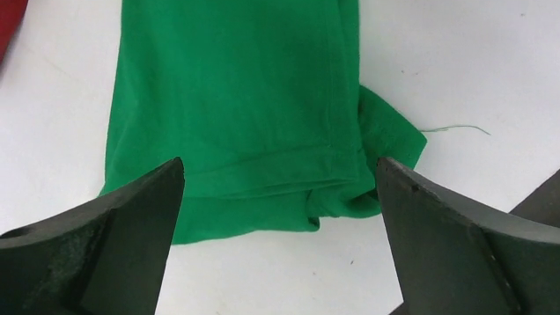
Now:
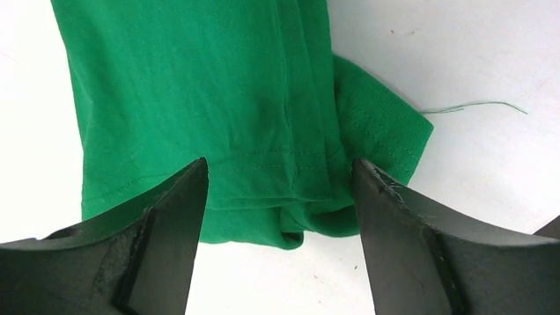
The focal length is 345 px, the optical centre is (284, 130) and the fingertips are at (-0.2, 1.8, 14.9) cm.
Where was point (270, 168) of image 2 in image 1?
[310, 159]
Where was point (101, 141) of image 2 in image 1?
[136, 139]
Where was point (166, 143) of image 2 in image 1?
[201, 144]
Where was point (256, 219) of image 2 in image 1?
[287, 202]
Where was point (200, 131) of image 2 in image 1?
[243, 133]
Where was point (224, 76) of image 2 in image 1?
[277, 89]
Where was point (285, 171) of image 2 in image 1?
[323, 161]
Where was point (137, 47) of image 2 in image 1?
[193, 63]
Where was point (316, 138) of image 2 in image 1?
[350, 137]
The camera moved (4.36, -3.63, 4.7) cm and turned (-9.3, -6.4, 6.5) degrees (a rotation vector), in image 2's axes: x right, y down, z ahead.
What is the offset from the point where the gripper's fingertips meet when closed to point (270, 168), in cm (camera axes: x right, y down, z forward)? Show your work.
Match in image 1: (310, 159)
Lens distortion: small
With the camera's turn undone = (310, 159) rotated by (9.3, 6.4, -6.5) degrees = (349, 98)
Shift in x = 349 - 270 = 79 px
Pixels from centre = 349 - 284 = 65 px
Depth = (focal length * move right - pixels from centre * move ahead) / shift = (345 * 4.36 - 65 * 4.7) / 79 = (1504.2 - 305.5) / 79 = 1198.7 / 79 = 15.2 cm
Right of the camera = (x - centre x) * depth / focal length = (270 - 284) * 15.2 / 345 = -0.6 cm
Down from the camera = (y - centre y) * depth / focal length = (168 - 130) * 15.2 / 345 = 1.7 cm
From the fingertips = (right, down, depth) - fingertips = (-0.6, 1.7, 15.2) - (-0.2, 1.8, 14.9) = (-0.4, -0.1, 0.3) cm
If I closed now, would that point be between the fingertips? yes
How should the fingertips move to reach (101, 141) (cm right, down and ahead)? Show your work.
Match in image 1: (136, 139)
Lens distortion: small
With the camera's turn undone = (136, 139) rotated by (9.3, 6.4, -6.5) degrees = (178, 98)
Shift in x = 178 - 101 = 77 px
Pixels from centre = 178 - 284 = -106 px
Depth = (focal length * move right - pixels from centre * move ahead) / shift = (345 * 4.36 - (-106) * 4.7) / 77 = (1504.2 - (-498.2)) / 77 = 2002.4 / 77 = 26.0 cm
Right of the camera = (x - centre x) * depth / focal length = (101 - 284) * 26.0 / 345 = -13.8 cm
Down from the camera = (y - centre y) * depth / focal length = (141 - 130) * 26.0 / 345 = 0.8 cm
From the fingertips = (right, down, depth) - fingertips = (-13.8, 0.8, 26.0) - (-0.2, 1.8, 14.9) = (-13.6, -1.0, 11.1) cm
If I closed now, would that point be between the fingertips? no
